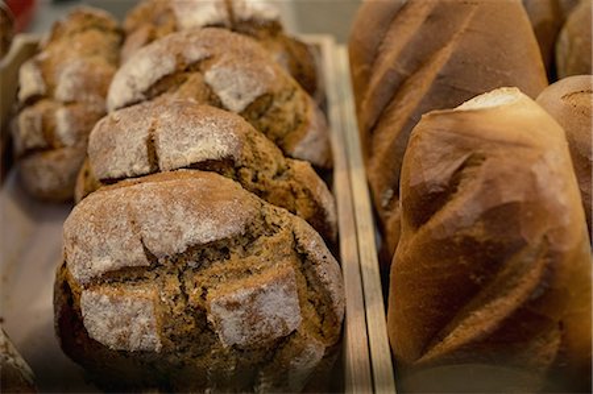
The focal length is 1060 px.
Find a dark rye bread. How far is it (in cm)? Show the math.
Location: (203, 152)
Opposite edges: (95, 128), (332, 197)
Size in the image = sqrt((332 - 95)**2 + (197 - 128)**2) = 247 px
Actual size ~ 21.0 cm
Depth = focal length * actual size / size in the image = 1060 * 21.0 / 247 = 90.1 cm
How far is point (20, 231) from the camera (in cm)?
106.3
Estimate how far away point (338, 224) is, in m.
0.975
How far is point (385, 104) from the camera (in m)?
0.967
